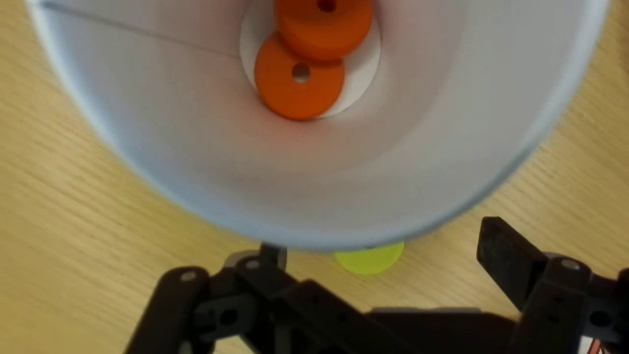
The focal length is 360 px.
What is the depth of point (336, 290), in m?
0.19
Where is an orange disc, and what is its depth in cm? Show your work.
Location: (324, 26)
Opposite edges: (278, 29), (368, 29)
Span in pixels = 368 - 278 = 90 px
Real span ≈ 3.3 cm
Depth = focal length × real span / span in pixels = 360 × 3.3 / 90 = 13.2 cm
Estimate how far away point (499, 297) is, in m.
0.20
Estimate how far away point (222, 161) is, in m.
0.08
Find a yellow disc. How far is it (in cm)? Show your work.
Location: (372, 261)
Opposite edges: (342, 265), (400, 256)
Span in pixels = √((400 - 342)² + (265 - 256)²) = 59 px
Real span ≈ 2.8 cm
Depth = focal length × real span / span in pixels = 360 × 2.8 / 59 = 17.1 cm
